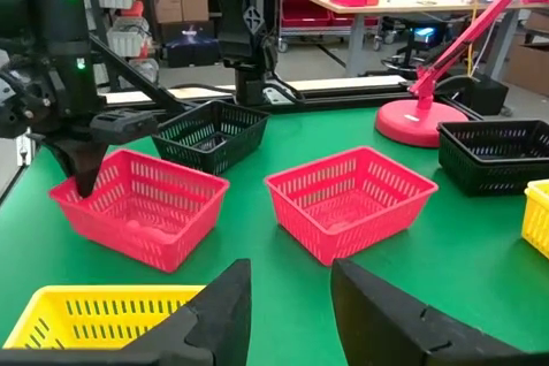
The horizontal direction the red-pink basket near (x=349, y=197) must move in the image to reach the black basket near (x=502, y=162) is right.
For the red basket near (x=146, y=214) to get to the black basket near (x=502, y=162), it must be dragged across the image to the right.
